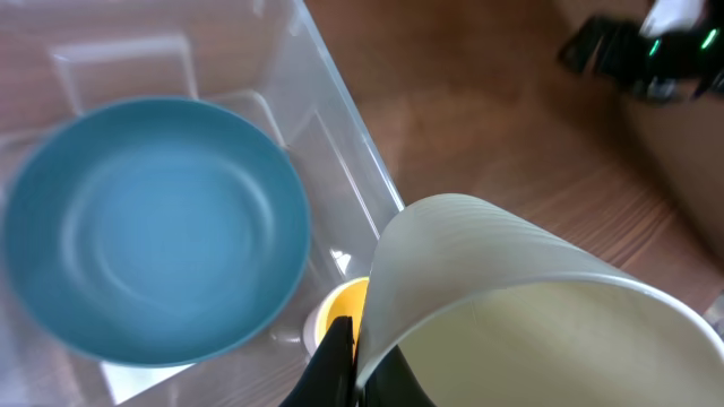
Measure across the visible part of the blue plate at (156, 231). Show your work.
True size ≈ 19.6 cm
Opposite edges: (156, 98), (156, 365)
Size in pixels = 365 - 98 = 267 px
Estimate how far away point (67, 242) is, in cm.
27.2
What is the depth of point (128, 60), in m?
0.369
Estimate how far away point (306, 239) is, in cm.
30.8
